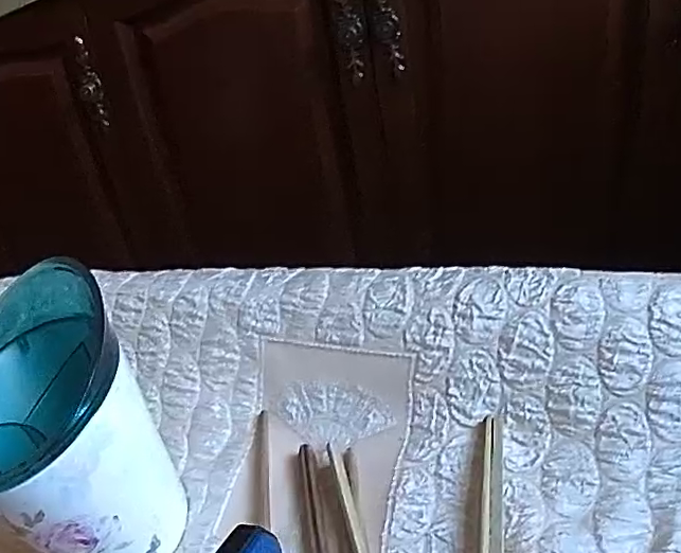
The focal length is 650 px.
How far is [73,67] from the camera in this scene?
2.870 ft

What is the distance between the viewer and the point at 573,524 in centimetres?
28.7

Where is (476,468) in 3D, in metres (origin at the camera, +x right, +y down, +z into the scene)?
(0.069, 0.100, 0.326)

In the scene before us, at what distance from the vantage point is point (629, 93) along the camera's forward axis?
762 mm

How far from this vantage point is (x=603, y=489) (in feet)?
0.970

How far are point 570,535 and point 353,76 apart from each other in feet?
2.214

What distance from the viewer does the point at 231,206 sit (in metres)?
0.980

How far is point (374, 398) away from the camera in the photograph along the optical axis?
1.211 feet

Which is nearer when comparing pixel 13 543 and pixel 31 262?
pixel 13 543

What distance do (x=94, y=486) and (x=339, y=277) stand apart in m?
0.195

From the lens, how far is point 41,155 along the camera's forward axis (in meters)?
0.972

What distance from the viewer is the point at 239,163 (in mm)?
935

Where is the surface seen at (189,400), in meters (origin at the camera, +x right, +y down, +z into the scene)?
(-0.100, 0.076, 0.409)

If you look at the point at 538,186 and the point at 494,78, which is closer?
the point at 494,78

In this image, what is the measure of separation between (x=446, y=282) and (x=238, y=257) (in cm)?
70.1

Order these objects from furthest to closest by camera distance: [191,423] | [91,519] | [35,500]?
[191,423]
[91,519]
[35,500]

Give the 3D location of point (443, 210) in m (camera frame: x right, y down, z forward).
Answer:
(0.144, -0.094, 0.921)

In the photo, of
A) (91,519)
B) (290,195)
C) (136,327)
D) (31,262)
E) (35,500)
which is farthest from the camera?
(31,262)

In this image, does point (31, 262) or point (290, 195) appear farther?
point (31, 262)

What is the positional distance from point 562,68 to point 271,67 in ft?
1.233

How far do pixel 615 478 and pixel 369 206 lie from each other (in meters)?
0.682

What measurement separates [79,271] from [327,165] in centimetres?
62.9

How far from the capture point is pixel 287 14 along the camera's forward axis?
31.21 inches
